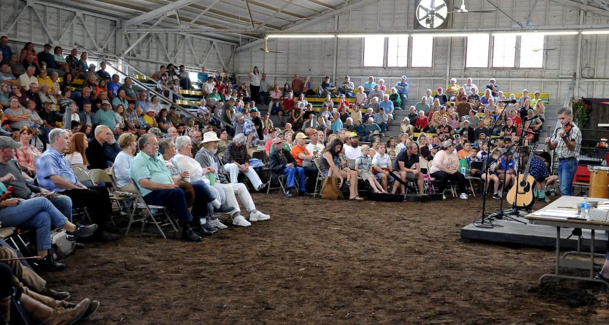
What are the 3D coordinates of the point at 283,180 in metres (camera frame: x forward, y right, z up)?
(11.45, -0.40, -0.34)

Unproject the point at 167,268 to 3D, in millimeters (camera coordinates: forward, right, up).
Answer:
(4973, -1126, -871)

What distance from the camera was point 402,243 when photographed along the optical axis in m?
6.30

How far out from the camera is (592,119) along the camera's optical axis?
17969 mm

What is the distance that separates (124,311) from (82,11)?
1472cm

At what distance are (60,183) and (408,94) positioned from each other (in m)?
17.4

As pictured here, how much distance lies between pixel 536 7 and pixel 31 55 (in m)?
15.4

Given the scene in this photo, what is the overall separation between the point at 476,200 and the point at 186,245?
6.41 m

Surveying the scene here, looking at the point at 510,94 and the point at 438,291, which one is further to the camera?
the point at 510,94

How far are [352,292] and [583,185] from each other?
8265mm

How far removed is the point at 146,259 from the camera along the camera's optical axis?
5281 mm

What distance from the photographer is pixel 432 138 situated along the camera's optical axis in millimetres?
14055

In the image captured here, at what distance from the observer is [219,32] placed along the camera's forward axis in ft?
54.6

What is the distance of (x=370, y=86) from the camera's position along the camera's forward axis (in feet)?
68.4

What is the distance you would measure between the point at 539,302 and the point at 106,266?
3340 mm

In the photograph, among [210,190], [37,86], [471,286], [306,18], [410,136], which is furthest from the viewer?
[306,18]

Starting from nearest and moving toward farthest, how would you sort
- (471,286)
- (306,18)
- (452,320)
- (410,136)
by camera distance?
1. (452,320)
2. (471,286)
3. (410,136)
4. (306,18)

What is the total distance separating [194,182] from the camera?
6633mm

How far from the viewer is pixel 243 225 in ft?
23.3

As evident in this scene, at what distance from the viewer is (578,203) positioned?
502cm

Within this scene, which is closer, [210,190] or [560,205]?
[560,205]

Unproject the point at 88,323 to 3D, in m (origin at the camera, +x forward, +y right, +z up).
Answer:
(3.63, -1.29, -0.96)

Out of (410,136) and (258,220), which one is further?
(410,136)
